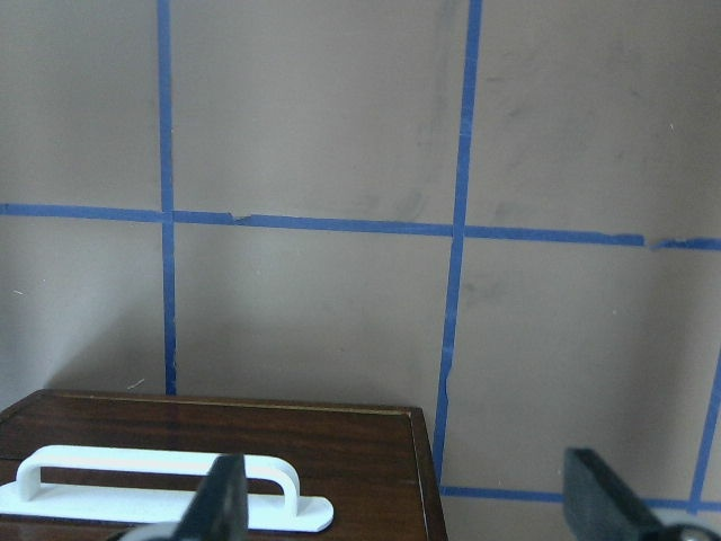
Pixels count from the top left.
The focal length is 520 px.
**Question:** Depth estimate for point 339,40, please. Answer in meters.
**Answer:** Its depth is about 0.408 m.

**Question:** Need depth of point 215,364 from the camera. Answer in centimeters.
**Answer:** I'd estimate 46.3 cm.

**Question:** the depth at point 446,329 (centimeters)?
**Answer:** Somewhere near 45.0 cm.

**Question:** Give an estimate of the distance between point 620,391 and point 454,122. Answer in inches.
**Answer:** Estimated: 10.8 in.

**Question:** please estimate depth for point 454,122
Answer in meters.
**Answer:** It's about 0.417 m away.

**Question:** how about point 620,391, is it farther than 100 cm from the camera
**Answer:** No.

